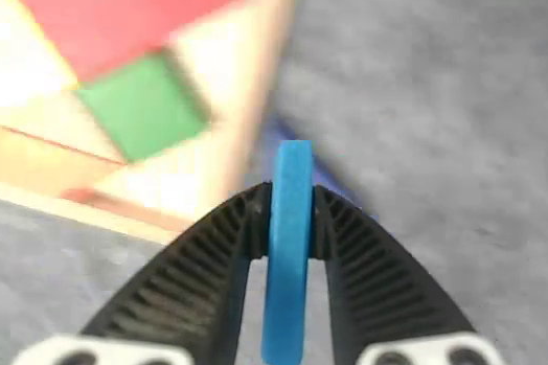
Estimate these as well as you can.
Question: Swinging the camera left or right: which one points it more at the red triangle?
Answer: left

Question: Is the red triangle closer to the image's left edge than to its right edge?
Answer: yes

